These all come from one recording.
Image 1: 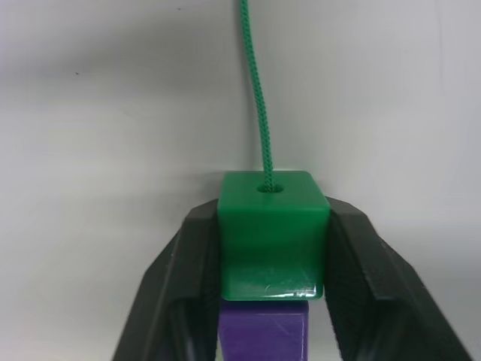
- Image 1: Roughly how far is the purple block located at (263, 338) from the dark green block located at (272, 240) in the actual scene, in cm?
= 3.6
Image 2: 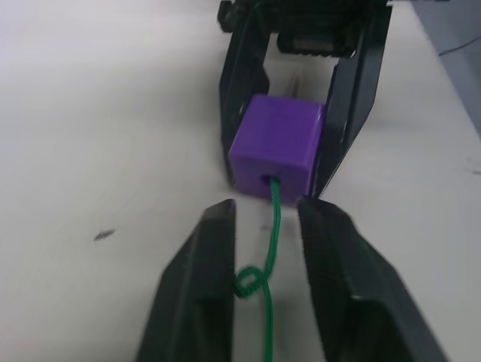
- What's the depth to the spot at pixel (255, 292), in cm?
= 9.6
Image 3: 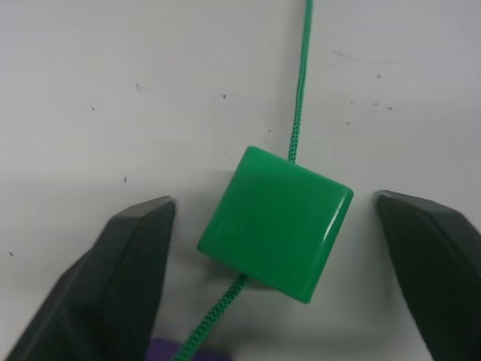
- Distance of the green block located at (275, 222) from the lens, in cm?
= 8.0
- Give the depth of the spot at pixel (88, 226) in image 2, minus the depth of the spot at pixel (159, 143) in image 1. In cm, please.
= 2.6
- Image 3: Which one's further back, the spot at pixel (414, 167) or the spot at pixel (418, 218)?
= spot at pixel (414, 167)
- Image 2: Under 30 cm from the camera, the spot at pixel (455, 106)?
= yes
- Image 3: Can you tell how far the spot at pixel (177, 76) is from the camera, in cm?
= 11.4
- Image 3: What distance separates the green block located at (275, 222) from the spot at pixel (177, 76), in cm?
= 6.6
